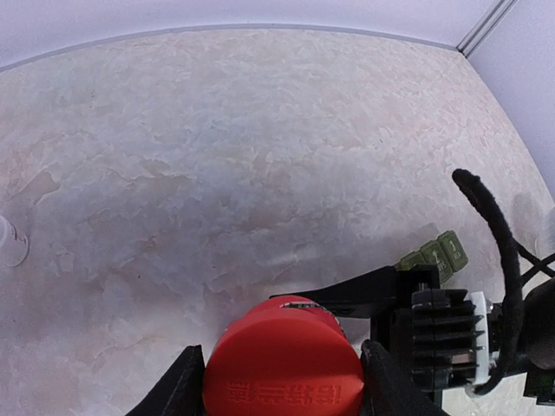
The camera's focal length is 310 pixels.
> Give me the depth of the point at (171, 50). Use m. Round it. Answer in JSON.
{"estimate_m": 0.32}
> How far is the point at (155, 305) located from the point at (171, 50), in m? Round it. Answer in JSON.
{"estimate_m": 0.29}
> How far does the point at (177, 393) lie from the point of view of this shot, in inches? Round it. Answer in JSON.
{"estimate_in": 3}
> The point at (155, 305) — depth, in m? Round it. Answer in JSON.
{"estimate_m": 0.21}
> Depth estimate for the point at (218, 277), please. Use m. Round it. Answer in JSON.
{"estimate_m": 0.23}
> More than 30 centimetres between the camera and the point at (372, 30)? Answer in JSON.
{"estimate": true}
